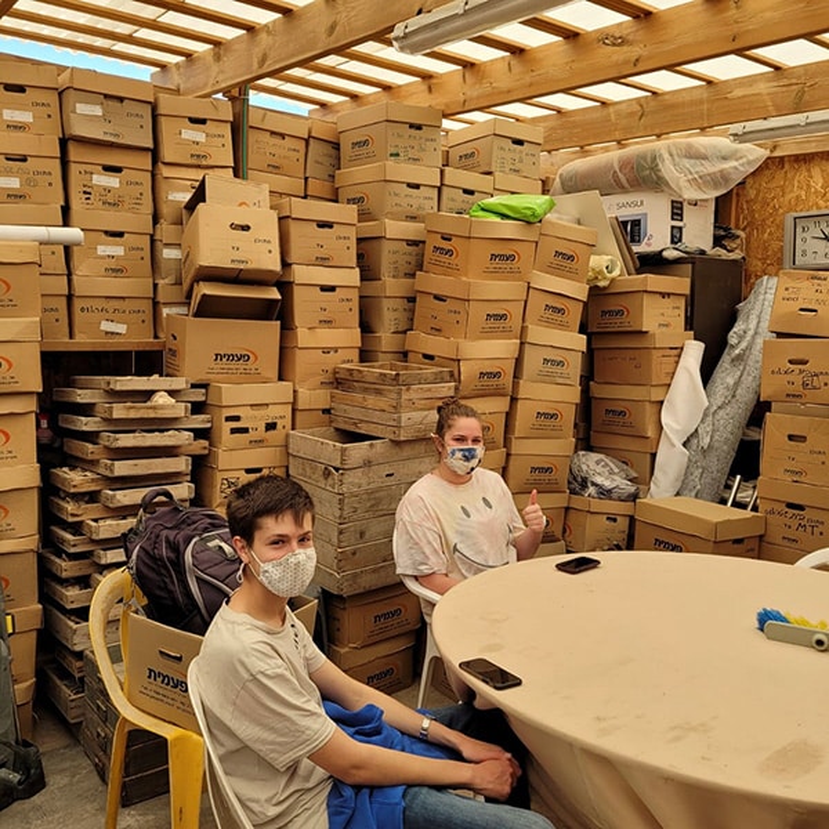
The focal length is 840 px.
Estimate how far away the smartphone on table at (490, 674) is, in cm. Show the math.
Opposite edges: (465, 660), (515, 688)
True size ~ 10.9 cm
Size in pixels = sqrt((515 - 465)**2 + (688 - 660)**2) = 57 px
Distance from the camera = focal length * true size / size in pixels = 840 * 10.9 / 57 = 160.6 cm
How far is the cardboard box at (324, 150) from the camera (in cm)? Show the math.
Opposite edges: (325, 120), (320, 180)
True size ~ 33.9 cm
Size in pixels = sqrt((325 - 320)**2 + (180 - 120)**2) = 60 px
Distance from the camera = focal length * true size / size in pixels = 840 * 33.9 / 60 = 474.6 cm
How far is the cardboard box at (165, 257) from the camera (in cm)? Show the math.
Opposite edges: (168, 224), (166, 284)
True size ~ 28.7 cm
Size in pixels = sqrt((168 - 166)**2 + (284 - 224)**2) = 60 px
Distance from the camera = focal length * true size / size in pixels = 840 * 28.7 / 60 = 401.8 cm
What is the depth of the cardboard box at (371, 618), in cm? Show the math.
Opposite edges: (322, 617), (420, 602)
True size ~ 40.7 cm
Size in pixels = sqrt((420 - 322)**2 + (617 - 602)**2) = 99 px
Distance from the camera = focal length * true size / size in pixels = 840 * 40.7 / 99 = 345.3 cm
